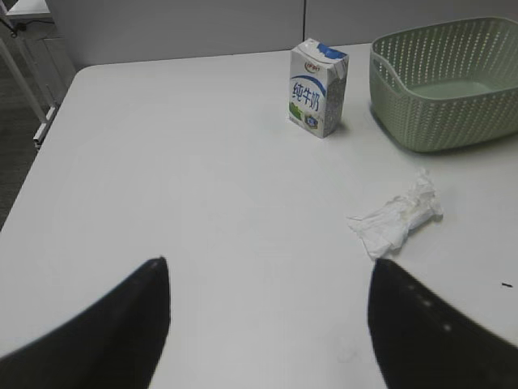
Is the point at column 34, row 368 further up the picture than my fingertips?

no

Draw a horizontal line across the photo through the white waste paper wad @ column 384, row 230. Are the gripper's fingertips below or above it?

below

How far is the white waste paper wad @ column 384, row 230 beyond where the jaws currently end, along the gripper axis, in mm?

249mm

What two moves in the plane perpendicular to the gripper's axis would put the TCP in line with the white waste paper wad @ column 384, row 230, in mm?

119mm to the right, 114mm down

